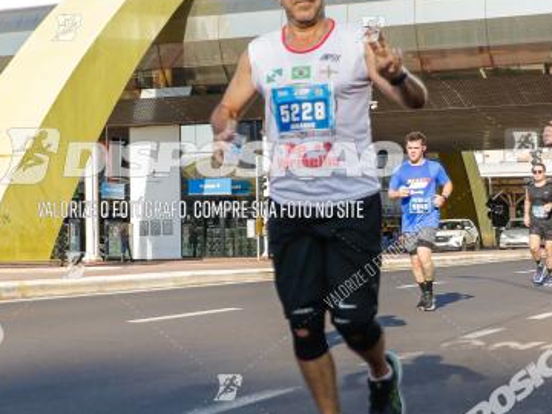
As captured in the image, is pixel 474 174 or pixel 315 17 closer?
pixel 315 17

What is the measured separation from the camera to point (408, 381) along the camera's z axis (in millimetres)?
7592

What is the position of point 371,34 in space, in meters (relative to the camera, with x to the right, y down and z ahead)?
(0.34, -0.62, 4.40)

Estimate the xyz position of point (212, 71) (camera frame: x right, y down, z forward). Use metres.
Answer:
(-2.01, -4.29, 38.73)

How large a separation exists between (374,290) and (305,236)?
0.36 metres

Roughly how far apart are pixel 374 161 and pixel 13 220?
77.9 feet

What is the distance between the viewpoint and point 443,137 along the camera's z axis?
169 feet

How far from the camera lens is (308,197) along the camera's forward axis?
4.84 meters

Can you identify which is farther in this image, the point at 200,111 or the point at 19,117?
the point at 200,111

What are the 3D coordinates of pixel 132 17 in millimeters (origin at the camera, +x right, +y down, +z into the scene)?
(-3829, -5059, 32621)

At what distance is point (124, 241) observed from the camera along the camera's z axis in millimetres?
39155

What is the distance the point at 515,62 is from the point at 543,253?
16834mm

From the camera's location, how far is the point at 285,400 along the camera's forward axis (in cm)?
666

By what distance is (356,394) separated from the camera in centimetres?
687

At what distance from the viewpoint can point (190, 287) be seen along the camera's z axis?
21200 millimetres

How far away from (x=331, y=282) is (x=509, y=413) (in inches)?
76.0

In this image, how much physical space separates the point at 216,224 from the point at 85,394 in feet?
120

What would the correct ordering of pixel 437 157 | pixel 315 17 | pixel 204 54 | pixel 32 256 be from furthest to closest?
pixel 437 157 → pixel 204 54 → pixel 32 256 → pixel 315 17

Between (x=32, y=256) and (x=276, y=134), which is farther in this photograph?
(x=32, y=256)

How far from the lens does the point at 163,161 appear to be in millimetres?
40352

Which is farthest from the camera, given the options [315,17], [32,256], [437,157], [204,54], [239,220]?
[437,157]

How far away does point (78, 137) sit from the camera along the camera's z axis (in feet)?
101

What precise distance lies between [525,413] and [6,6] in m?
36.6
